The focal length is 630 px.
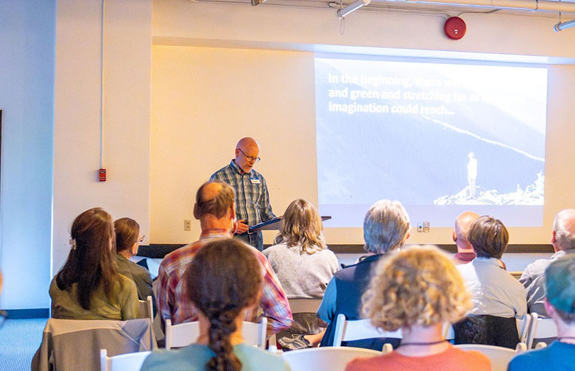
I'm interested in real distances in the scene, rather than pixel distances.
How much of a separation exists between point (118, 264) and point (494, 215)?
4.94 meters

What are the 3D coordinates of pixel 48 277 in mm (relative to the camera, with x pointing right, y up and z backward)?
(-2380, -911, -6298)

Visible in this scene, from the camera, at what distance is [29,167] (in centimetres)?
623

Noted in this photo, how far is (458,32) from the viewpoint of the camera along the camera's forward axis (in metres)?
6.55

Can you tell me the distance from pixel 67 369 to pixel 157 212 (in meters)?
3.85

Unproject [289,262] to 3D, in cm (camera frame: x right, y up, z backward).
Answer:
(1, -43, -354)

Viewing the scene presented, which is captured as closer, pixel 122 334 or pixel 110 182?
pixel 122 334

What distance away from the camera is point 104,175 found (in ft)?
18.6

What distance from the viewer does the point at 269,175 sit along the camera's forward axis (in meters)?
6.57

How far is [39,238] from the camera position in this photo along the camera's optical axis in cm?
626

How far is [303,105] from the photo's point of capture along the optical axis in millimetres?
6650

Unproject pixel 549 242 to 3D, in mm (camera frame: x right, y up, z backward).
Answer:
(3027, -664, -7298)

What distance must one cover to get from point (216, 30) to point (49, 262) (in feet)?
9.25

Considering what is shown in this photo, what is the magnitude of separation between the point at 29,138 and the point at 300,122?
2.72 metres

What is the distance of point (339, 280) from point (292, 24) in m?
3.97

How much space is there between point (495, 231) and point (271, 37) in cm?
373

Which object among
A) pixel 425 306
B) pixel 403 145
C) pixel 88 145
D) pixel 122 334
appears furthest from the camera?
pixel 403 145

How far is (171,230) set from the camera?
20.8 feet

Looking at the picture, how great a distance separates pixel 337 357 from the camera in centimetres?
203

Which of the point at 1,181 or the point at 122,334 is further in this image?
the point at 1,181

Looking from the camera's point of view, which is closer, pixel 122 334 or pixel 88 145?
pixel 122 334

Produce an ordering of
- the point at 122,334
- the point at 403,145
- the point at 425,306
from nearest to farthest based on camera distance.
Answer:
the point at 425,306
the point at 122,334
the point at 403,145

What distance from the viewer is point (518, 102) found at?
716 centimetres
